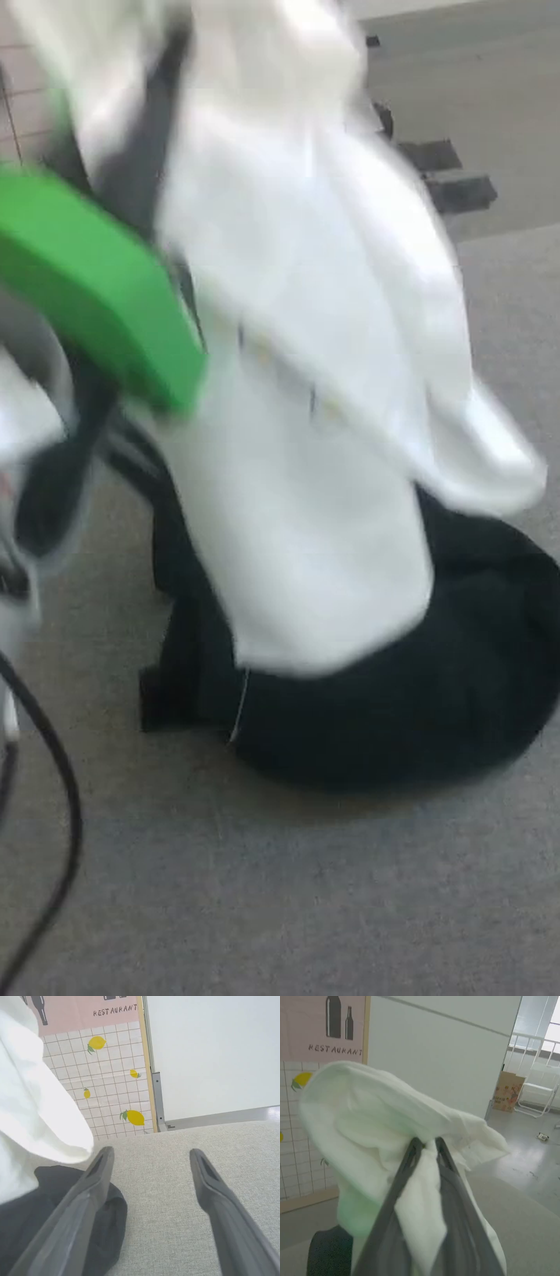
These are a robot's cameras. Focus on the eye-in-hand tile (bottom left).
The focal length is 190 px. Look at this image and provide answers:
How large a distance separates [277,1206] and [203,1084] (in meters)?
0.878

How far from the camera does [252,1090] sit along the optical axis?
1022 mm

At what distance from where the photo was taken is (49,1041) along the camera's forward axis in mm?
743

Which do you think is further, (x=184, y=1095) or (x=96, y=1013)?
(x=184, y=1095)

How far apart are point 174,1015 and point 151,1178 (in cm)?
84.6

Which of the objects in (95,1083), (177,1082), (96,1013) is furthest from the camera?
(177,1082)

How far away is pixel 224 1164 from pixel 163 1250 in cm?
17.2

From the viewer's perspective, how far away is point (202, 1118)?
111.4 cm

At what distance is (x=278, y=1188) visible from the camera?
24.9 cm

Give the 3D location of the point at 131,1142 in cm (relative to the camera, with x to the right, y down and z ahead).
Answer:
(-1.8, 1.3, 40.9)

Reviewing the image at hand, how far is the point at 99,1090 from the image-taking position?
32.98 inches

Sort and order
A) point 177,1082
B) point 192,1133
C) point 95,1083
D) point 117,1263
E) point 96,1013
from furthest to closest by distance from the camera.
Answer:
point 177,1082 > point 95,1083 > point 96,1013 > point 192,1133 > point 117,1263

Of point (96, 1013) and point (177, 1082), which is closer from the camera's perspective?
point (96, 1013)

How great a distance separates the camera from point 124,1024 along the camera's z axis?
718 mm

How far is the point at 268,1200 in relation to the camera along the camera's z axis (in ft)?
0.765

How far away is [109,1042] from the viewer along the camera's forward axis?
2.450ft

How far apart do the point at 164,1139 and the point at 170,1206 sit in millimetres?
181

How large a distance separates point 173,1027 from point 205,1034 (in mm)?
156

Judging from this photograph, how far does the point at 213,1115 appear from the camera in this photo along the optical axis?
3.635 feet

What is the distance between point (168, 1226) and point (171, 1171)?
97 millimetres

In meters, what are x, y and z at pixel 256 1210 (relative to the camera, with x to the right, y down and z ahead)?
(0.139, 0.089, 0.224)

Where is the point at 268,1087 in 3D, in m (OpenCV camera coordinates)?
(0.702, -0.264, 1.014)

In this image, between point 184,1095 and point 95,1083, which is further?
point 184,1095
